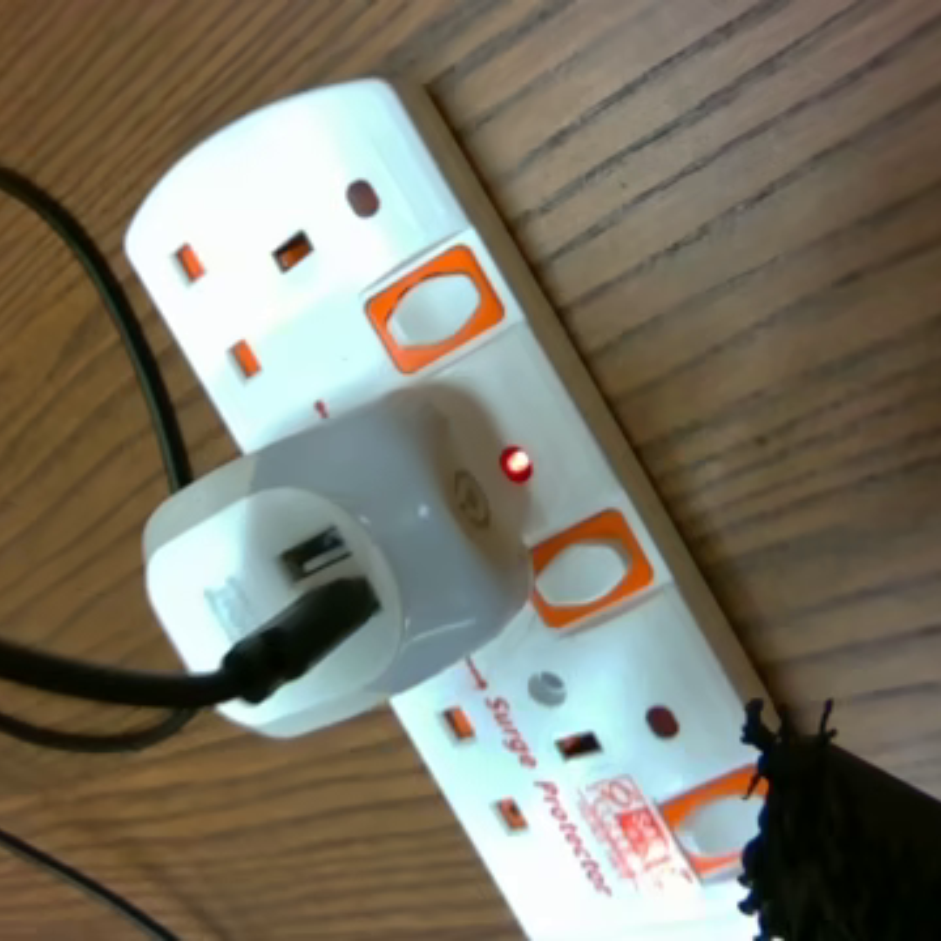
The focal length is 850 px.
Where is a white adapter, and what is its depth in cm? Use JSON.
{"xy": [367, 500], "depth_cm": 12.9}
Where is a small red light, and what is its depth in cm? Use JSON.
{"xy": [513, 458], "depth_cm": 15.3}
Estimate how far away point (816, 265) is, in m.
0.14
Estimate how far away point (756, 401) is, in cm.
15.4
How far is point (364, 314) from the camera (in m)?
0.15
